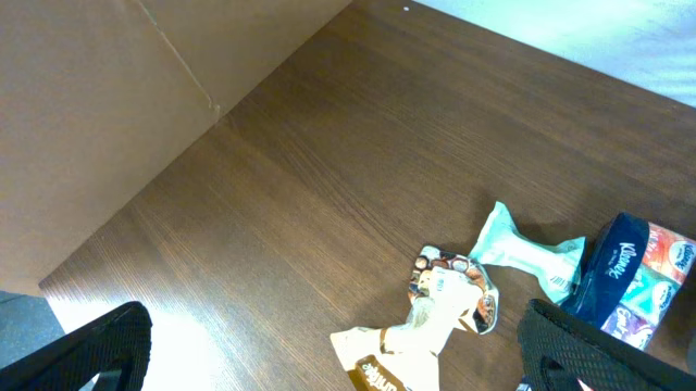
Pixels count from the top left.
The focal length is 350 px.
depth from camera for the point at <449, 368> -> About 39.5 centimetres.
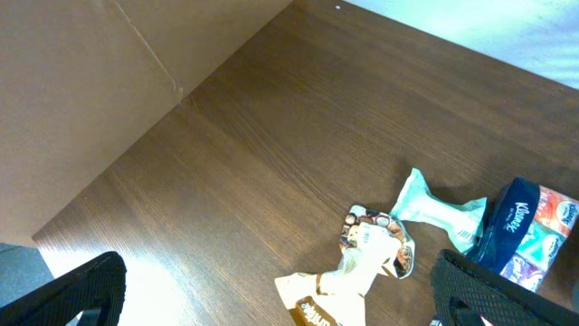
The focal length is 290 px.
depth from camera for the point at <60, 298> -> About 6.6 centimetres.
